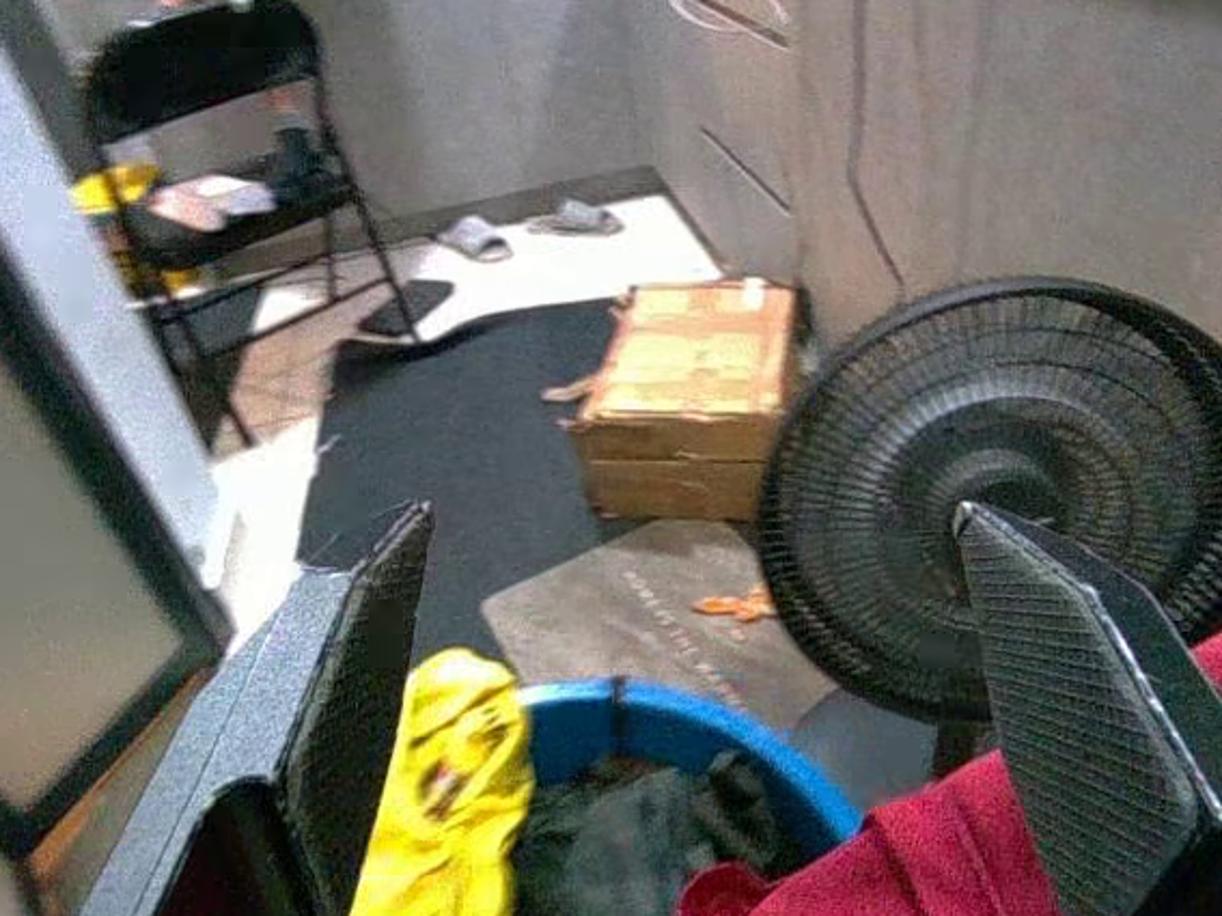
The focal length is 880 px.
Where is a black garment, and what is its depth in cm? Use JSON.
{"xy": [615, 841], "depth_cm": 47.5}
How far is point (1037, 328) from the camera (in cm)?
55.2
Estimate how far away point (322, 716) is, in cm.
7.5
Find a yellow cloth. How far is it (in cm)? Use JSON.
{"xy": [457, 787], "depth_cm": 46.7}
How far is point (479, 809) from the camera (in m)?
0.472
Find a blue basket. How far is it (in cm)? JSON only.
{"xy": [591, 718], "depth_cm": 49.9}
